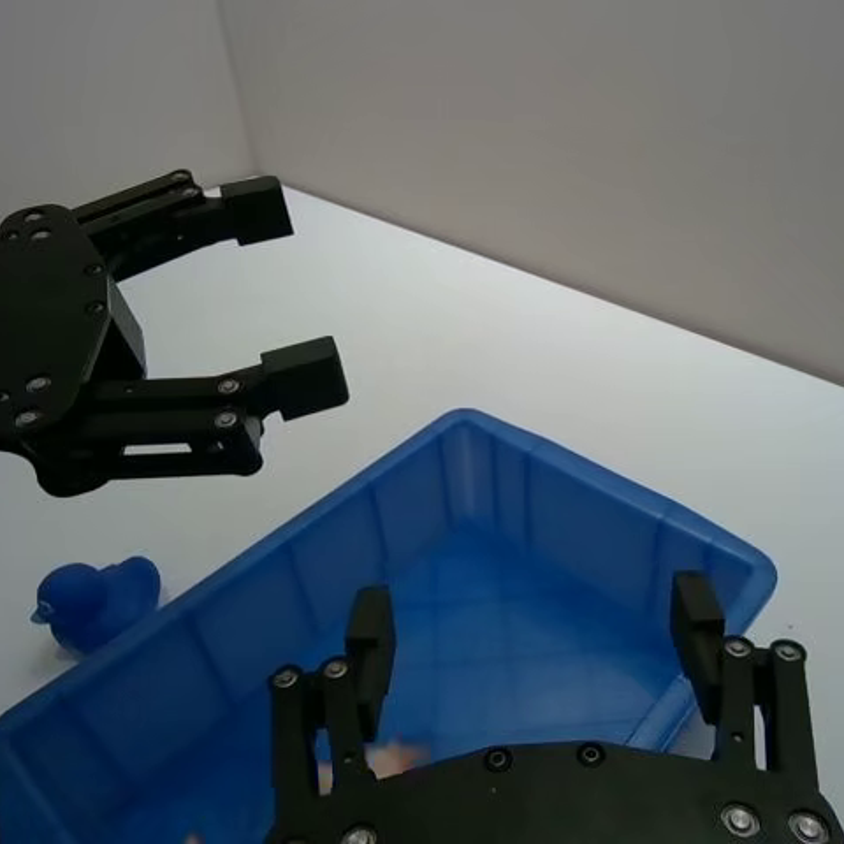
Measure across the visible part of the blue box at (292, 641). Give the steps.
True size ~ 27.4 cm
Endpoints: (17, 705), (737, 539)
Size in the image = sqrt((737 - 17)**2 + (705 - 539)**2) = 739 px
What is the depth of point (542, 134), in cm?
56.5
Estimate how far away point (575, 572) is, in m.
0.36
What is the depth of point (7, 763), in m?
0.22
